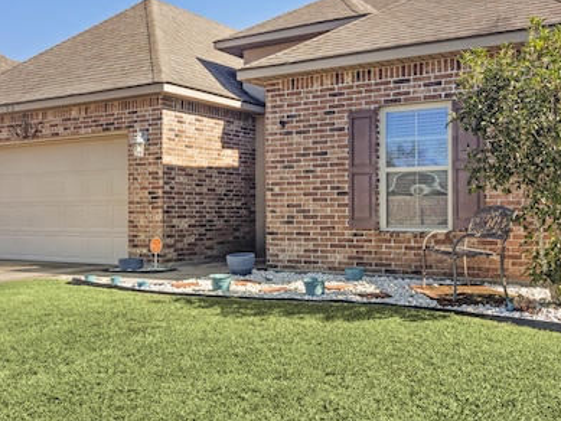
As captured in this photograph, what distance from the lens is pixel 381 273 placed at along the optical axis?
26.0ft

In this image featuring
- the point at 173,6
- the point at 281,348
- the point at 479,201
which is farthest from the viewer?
the point at 173,6

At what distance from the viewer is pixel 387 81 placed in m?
7.84

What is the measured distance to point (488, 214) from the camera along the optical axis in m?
6.25

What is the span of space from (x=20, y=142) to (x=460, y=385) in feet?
33.7

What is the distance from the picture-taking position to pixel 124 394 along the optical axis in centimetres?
327

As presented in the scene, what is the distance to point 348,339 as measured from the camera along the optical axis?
174 inches

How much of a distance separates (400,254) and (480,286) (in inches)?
47.9

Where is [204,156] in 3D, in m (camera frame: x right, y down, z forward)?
(-1.40, -0.99, 10.57)

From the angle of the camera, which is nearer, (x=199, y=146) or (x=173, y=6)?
(x=199, y=146)

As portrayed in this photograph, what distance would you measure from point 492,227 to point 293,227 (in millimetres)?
3214

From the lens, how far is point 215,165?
10852 millimetres

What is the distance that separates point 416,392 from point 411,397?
0.25 feet

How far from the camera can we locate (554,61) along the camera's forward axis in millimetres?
5302

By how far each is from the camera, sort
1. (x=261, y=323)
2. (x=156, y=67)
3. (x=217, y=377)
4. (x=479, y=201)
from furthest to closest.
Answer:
(x=156, y=67) → (x=479, y=201) → (x=261, y=323) → (x=217, y=377)

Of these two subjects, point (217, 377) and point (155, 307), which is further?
point (155, 307)

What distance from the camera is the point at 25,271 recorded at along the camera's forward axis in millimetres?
9387

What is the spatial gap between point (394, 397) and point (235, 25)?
47.6 feet

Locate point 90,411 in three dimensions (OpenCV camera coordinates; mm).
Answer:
(-984, 1039, 3014)

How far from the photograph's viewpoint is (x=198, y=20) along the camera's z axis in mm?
14500

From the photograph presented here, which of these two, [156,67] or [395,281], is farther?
[156,67]

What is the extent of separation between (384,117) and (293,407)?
5.55 meters

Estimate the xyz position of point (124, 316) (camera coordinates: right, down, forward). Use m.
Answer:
(-1.44, 0.98, 5.39)
